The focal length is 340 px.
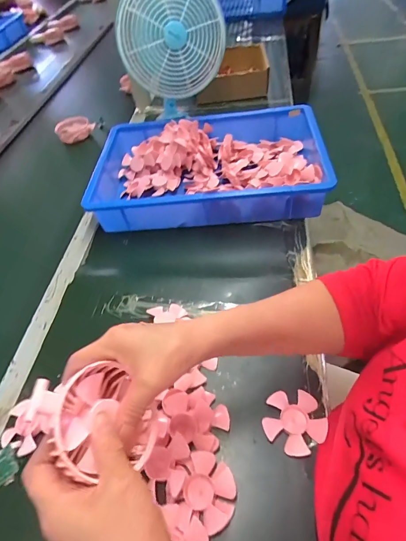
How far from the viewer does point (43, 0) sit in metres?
2.081

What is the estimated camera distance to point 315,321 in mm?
322

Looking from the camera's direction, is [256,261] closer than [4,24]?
Yes

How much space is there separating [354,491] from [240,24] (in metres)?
1.273

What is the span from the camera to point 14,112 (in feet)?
3.605

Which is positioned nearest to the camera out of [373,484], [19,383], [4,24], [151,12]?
[373,484]

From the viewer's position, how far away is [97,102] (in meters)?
1.309

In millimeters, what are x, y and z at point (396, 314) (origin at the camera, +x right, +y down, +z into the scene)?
(175, 40, 305)

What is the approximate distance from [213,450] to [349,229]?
1.047m

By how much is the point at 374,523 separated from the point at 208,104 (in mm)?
933

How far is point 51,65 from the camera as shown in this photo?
1315mm

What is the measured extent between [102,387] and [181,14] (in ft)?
1.972

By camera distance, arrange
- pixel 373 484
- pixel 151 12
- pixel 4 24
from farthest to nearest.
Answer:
pixel 4 24, pixel 151 12, pixel 373 484

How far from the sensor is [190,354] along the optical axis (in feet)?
0.928

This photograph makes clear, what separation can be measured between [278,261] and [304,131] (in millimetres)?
328

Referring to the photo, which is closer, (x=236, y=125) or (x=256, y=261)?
(x=256, y=261)

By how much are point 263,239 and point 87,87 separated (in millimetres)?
1071

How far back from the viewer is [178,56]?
2.011 feet

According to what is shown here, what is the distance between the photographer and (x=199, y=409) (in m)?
0.386

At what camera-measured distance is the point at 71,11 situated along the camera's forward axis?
1336mm

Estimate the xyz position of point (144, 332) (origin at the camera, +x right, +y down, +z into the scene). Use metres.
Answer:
(-0.050, 0.053, 0.289)

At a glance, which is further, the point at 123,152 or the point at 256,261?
the point at 123,152

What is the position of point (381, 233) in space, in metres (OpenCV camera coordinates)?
(0.650, -0.134, 1.221)
